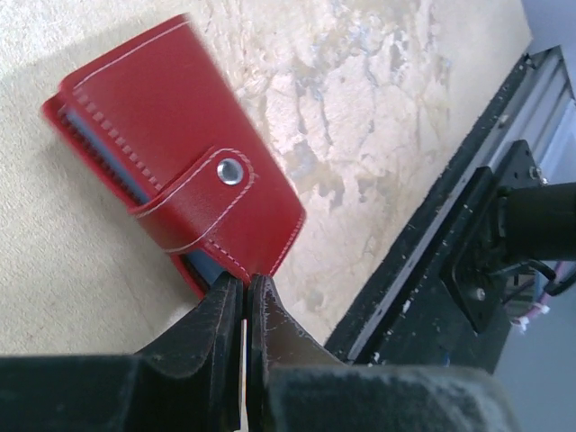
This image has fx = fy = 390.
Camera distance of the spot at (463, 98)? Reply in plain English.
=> The distance between the lens and the spot at (463, 98) is 34.4 cm.
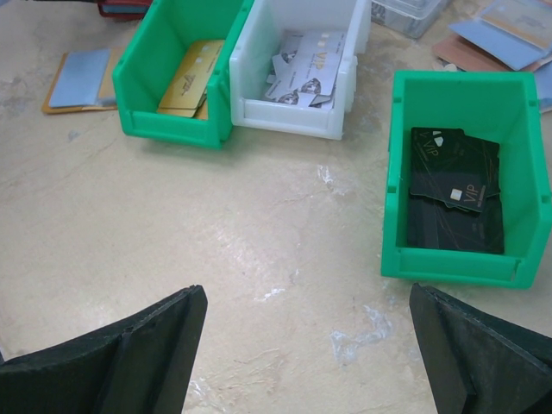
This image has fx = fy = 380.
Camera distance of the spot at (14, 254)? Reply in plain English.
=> The distance between the lens and the spot at (14, 254) is 43.8 cm.
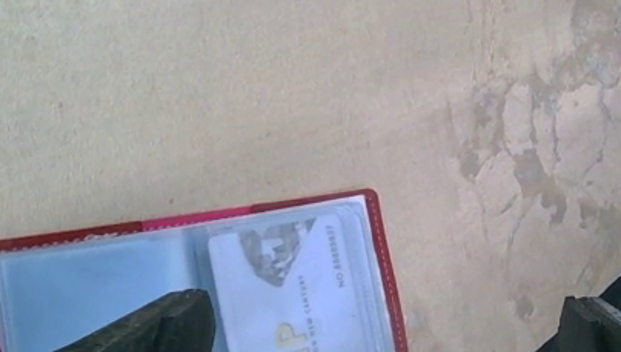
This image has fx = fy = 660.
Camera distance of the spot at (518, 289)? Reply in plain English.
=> The distance between the lens and the spot at (518, 289) is 33.3 cm.
